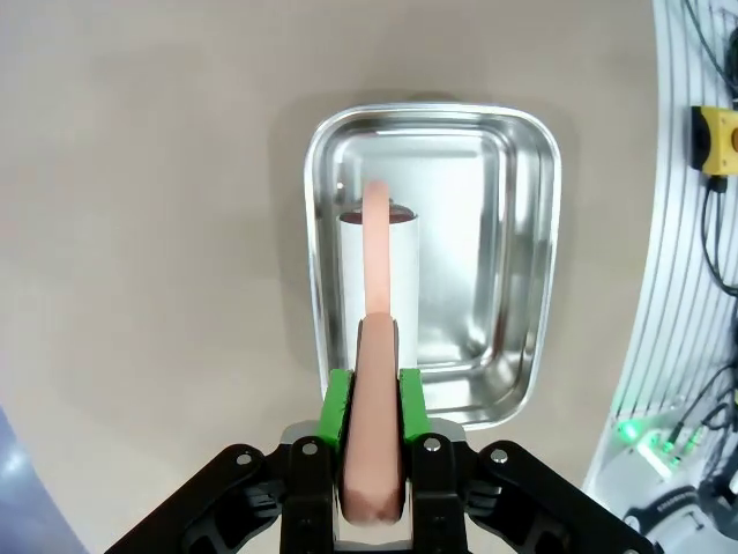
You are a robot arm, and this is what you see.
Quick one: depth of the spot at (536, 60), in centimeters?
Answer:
22.5 cm
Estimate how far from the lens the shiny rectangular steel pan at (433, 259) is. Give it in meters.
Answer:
0.265 m
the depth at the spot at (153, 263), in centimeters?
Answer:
25.7 cm
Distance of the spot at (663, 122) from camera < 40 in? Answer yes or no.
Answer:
yes
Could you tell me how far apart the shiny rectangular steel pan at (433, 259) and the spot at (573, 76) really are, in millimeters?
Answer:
154 mm
